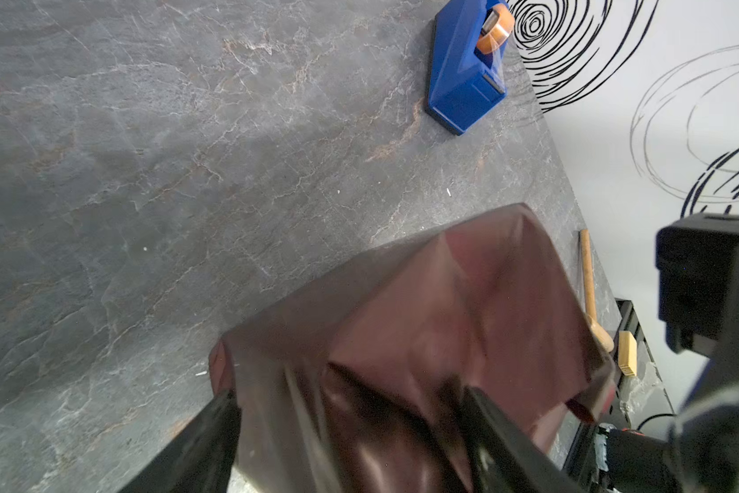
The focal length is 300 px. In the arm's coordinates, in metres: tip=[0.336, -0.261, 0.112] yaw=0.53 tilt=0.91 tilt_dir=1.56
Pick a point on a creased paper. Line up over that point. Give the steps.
Creased paper: pixel (434, 329)
Spot straight below the gripper: (350, 398)
Error right in the image: about 0.022 m
Error up in the image: about 0.020 m
Image right, in the arm's axes = (cos(yaw), sin(yaw)) = (cos(0.53), sin(0.53)) = (0.863, 0.506)
Image up, in the arm's axes = (-sin(yaw), cos(yaw)) = (-0.506, 0.863)
Move = error right * image right + error up * image up = 0.022 * (0.863, 0.506) + 0.020 * (-0.506, 0.863) = (0.009, 0.028) m
Goal = tip + move = (0.336, -0.261) + (0.009, 0.028) = (0.345, -0.233) m
Distance to move = sqrt(0.009^2 + 0.028^2) = 0.029 m
Lined up to begin with (within 0.02 m)? 0.029 >= 0.02, so no
